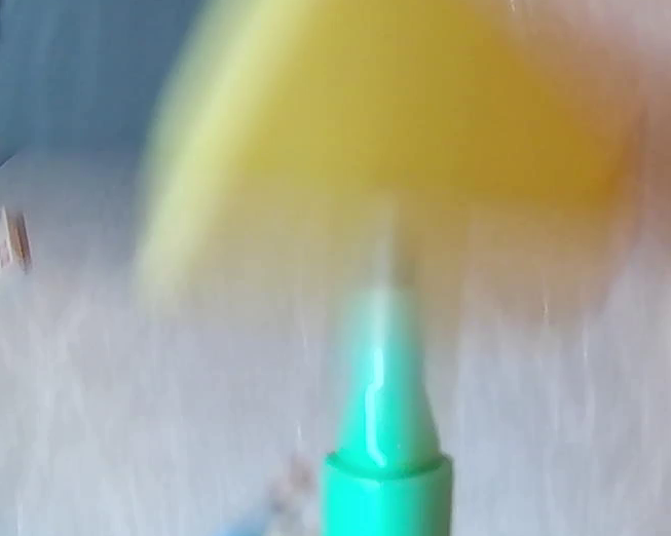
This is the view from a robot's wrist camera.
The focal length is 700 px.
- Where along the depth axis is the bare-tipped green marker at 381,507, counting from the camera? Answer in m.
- ~0.064 metres.
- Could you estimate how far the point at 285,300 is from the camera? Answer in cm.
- ~36.0 centimetres.
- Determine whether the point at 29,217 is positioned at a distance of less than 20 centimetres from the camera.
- No.
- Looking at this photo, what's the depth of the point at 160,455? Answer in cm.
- ~32.7 centimetres.
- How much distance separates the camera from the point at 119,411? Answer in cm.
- ~35.2 centimetres.
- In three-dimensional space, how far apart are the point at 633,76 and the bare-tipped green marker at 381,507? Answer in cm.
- ~38.8 centimetres.
